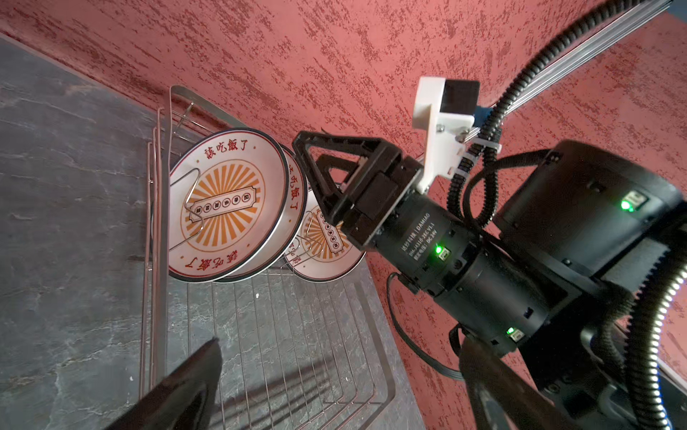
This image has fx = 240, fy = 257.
viewer distance to the red-lettered plate located at x=270, y=253 (metres): 0.266
end effector to the white plate located at x=237, y=200 axial (metres): 0.194
the red-lettered plate located at x=270, y=253 left/right of gripper: left
L/R of the white plate located at x=237, y=200 w.r.t. gripper: left
